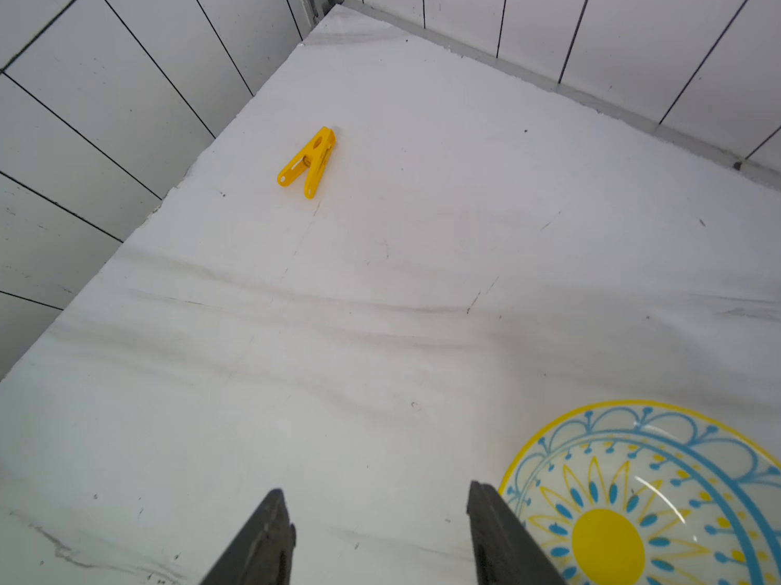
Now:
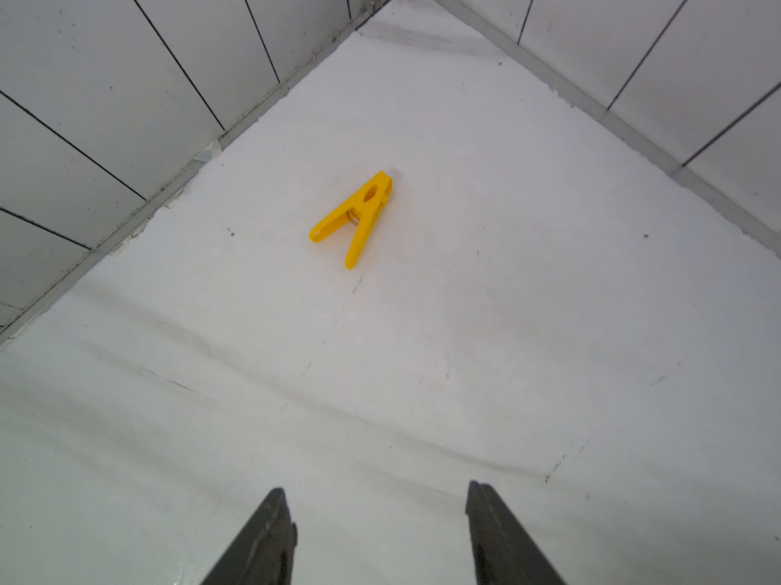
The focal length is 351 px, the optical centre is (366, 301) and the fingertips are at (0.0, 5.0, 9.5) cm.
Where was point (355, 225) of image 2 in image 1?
[309, 167]
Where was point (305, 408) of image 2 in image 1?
[285, 299]
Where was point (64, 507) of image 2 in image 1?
[118, 400]
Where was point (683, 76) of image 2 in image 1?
[533, 13]
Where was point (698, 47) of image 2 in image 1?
out of view
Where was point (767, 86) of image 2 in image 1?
[583, 1]
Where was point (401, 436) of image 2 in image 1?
[358, 304]
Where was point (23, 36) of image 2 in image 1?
[73, 77]
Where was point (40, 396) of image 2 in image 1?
[96, 330]
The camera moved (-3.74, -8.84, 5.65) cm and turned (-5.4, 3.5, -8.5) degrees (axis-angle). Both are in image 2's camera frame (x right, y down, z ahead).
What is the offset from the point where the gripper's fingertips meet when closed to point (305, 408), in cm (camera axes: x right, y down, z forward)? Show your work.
In image 1: (285, 299)
Lens distortion: small
Corrected for the turn = (285, 299) rotated by (5.4, -3.5, 8.5) degrees = (265, 252)
Parallax in y = 252 − 408 = -156 px
Pixels from centre = 252 − 301 = -49 px
Depth = (focal length × move down − pixels from centre × move ahead) / parallax = (351 × (-8.84) − (-49) × 5.65) / (-156) = (-3102.84 − (-276.85)) / (-156) = -2825.99 / (-156) = 18.1 cm
Right of the camera ≈ -3.2 cm
Down from the camera ≈ 5.2 cm
From the fingertips = (right, down, depth) − fingertips = (-3.2, 5.2, 18.1) − (0.0, 5.0, 9.5) = (-3.2, 0.2, 8.6) cm
Is that point where the fingertips would close? no
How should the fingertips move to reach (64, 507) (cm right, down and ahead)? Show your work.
In image 1: (118, 400)
Lens distortion: small
Corrected for the turn = (118, 400) rotated by (5.4, -3.5, 8.5) degrees = (79, 329)
Parallax in y = 329 − 507 = -178 px
Pixels from centre = 329 − 301 = 28 px
Depth = (focal length × move down − pixels from centre × move ahead) / parallax = (351 × (-8.84) − 28 × 5.65) / (-178) = (-3102.84 − 158.2) / (-178) = -3261.04 / (-178) = 18.3 cm
Right of the camera ≈ -15.9 cm
Down from the camera ≈ 10.1 cm
From the fingertips = (right, down, depth) − fingertips = (-15.9, 10.1, 18.3) − (0.0, 5.0, 9.5) = (-15.9, 5.1, 8.8) cm
Is that point where the fingertips would close? no
